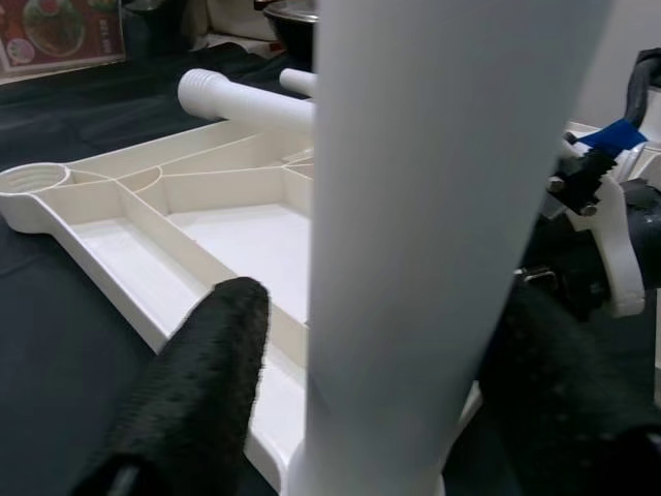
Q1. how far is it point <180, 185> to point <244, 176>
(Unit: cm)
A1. 5.3 centimeters

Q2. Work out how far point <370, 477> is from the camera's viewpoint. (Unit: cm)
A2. 9.4 centimeters

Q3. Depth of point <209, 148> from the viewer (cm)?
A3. 40.7 centimeters

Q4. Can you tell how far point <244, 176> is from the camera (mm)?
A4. 357 millimeters

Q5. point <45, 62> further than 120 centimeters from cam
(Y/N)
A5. N

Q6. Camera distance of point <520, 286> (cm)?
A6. 8.1 centimeters

